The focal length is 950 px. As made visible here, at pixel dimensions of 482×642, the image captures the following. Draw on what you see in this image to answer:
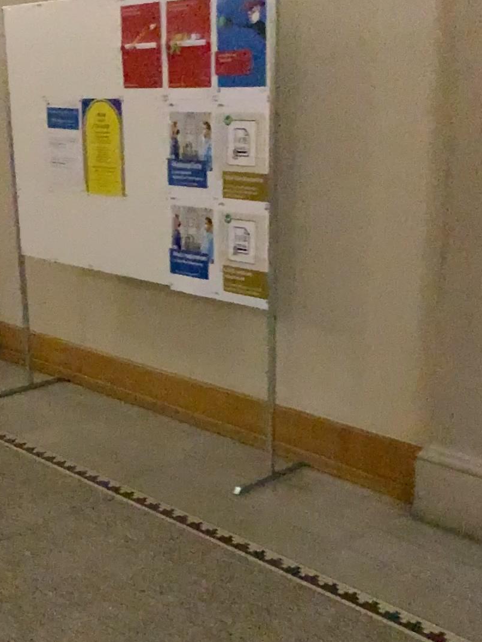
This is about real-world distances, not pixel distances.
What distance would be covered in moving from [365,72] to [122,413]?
6.76ft

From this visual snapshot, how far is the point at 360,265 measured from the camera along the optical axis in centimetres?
374

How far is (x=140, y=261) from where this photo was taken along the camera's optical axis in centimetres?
423

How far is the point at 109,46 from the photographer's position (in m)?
4.23

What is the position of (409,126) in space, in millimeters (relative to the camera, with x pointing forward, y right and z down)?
(3449, 605, -694)

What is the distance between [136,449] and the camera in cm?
421

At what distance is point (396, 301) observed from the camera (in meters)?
3.63

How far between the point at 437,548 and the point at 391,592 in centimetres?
37

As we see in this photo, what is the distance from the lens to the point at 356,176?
371cm

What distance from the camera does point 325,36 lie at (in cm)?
369

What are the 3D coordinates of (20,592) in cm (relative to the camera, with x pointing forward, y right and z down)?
(297, -70, 86)

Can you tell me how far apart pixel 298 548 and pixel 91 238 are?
6.30ft

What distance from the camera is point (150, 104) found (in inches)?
160

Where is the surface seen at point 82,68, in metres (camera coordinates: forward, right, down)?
(4.38, -0.72, -1.15)

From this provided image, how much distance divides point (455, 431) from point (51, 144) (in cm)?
243

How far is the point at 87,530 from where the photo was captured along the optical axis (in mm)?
3424
